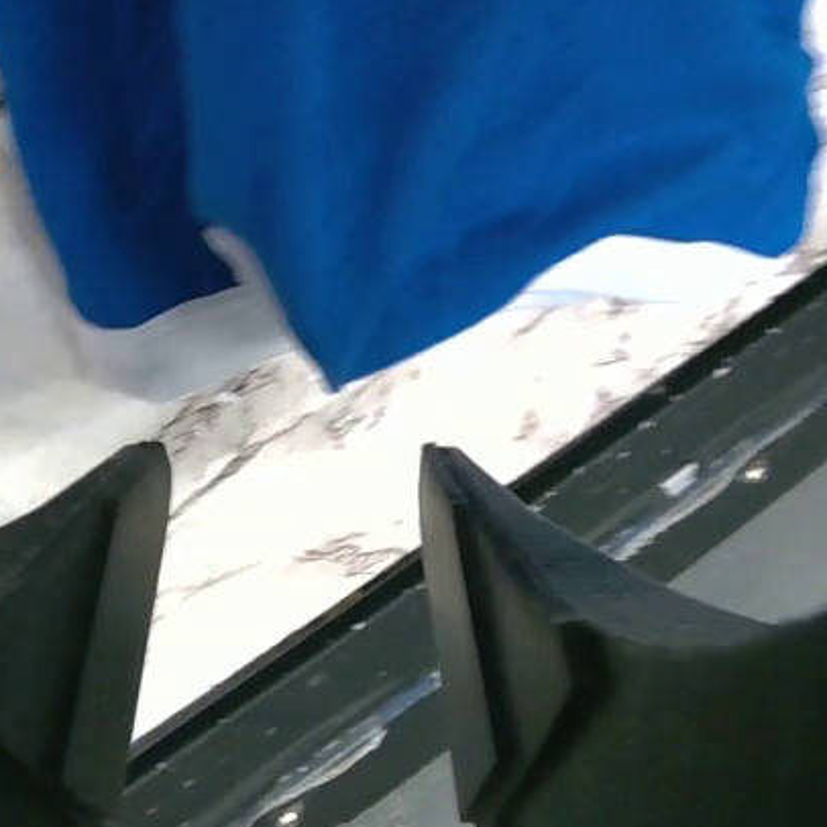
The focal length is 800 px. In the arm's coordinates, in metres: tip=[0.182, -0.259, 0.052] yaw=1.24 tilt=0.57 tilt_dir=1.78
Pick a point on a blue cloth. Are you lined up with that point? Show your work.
Blue cloth: at (428, 78)
Going straight down, the gripper lands at: (216, 363)
Gap right in the image ≈ 0.038 m
Gap up in the image ≈ 0.061 m
Image right, in the arm's axes = (cos(yaw), sin(yaw)) = (cos(1.24), sin(1.24)) = (0.325, 0.946)
Image up, in the arm's axes = (-sin(yaw), cos(yaw)) = (-0.946, 0.325)
Move = gap right * image right + gap up * image up = 0.038 * (0.325, 0.946) + 0.061 * (-0.946, 0.325) = (-0.045, 0.056) m
Target = tip + move = (0.182, -0.259) + (-0.045, 0.056) = (0.137, -0.203) m
Length of the move = sqrt((-0.045)^2 + 0.056^2) = 0.072 m
Lined up (within 0.02 m)? 0.072 >= 0.02, so no
